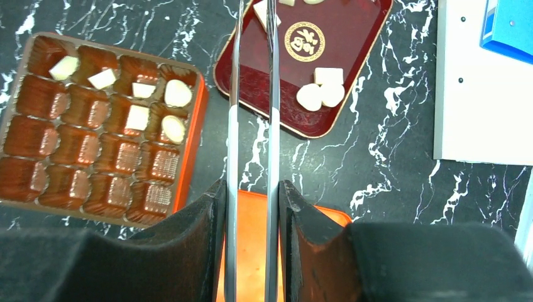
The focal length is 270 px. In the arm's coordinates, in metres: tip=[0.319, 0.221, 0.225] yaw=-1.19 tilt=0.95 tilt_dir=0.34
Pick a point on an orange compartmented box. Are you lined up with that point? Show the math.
Orange compartmented box: pixel (78, 139)
Where the gripper would land if lowered straight down: (248, 180)
Gap right in the picture ≈ -0.196 m
Gap up in the picture ≈ 0.047 m
Picture right, in the arm's axes = (cos(yaw), sin(yaw)) = (cos(-1.19), sin(-1.19)) = (0.372, -0.928)
Picture up, in the arm's axes = (-sin(yaw), cos(yaw)) = (0.928, 0.372)
Move = gap right × picture right + gap up × picture up = -0.196 × (0.372, -0.928) + 0.047 × (0.928, 0.372) = (-0.029, 0.199) m
New position = tip + move = (0.319, 0.221) + (-0.029, 0.199) = (0.290, 0.420) m
Distance to move = √((-0.029)² + 0.199²) = 0.201 m
Lined up (within 0.02 m)? 0.201 ≥ 0.02, so no
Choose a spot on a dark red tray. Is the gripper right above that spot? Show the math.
Dark red tray: pixel (349, 20)
Where the gripper would land if lowered straight down: (248, 180)
Gap right in the picture ≈ 0.139 m
Gap up in the picture ≈ 0.219 m
Picture right, in the arm's axes = (cos(yaw), sin(yaw)) = (cos(-1.19), sin(-1.19)) = (0.372, -0.928)
Picture up, in the arm's axes = (-sin(yaw), cos(yaw)) = (0.928, 0.372)
Move = gap right × picture right + gap up × picture up = 0.139 × (0.372, -0.928) + 0.219 × (0.928, 0.372) = (0.255, -0.048) m
New position = tip + move = (0.319, 0.221) + (0.255, -0.048) = (0.574, 0.173) m
Distance to move = √(0.255² + (-0.048)²) = 0.259 m
Lined up (within 0.02 m)? 0.259 ≥ 0.02, so no
